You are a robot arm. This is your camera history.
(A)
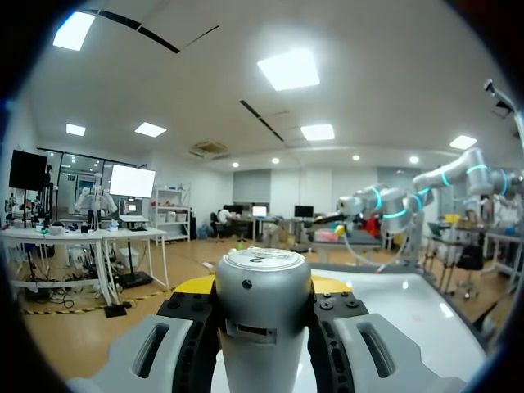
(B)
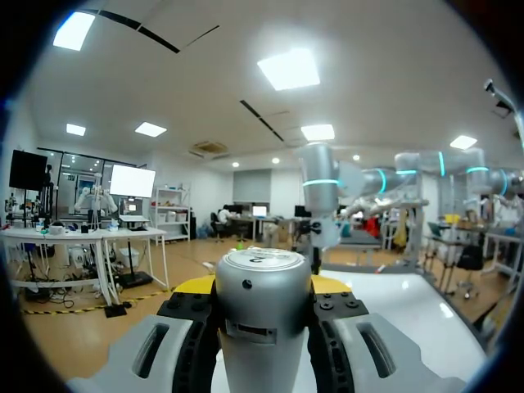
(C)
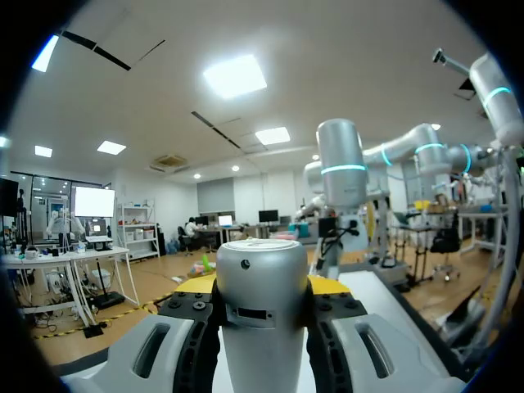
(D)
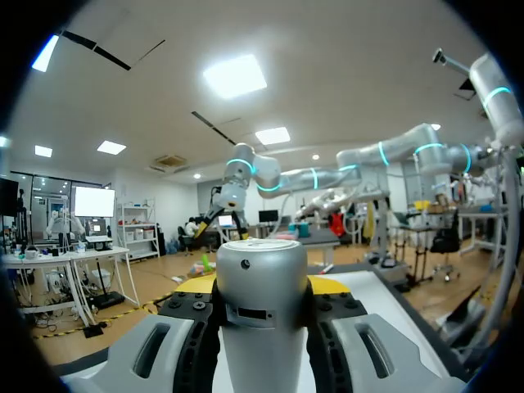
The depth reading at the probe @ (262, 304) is 0.08 m.
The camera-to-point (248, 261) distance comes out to 0.08 m.
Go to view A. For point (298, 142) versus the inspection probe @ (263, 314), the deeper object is point (298, 142).
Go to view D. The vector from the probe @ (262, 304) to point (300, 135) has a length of 3.72 m.
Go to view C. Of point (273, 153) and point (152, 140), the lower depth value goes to point (152, 140).
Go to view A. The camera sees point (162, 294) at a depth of 1.55 m.
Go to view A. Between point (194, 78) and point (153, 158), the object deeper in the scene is point (153, 158).
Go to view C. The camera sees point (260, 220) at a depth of 5.00 m.
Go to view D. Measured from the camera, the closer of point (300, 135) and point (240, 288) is point (240, 288).
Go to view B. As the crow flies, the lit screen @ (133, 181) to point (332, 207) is 2.20 m.
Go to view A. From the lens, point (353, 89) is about 1.76 m away.
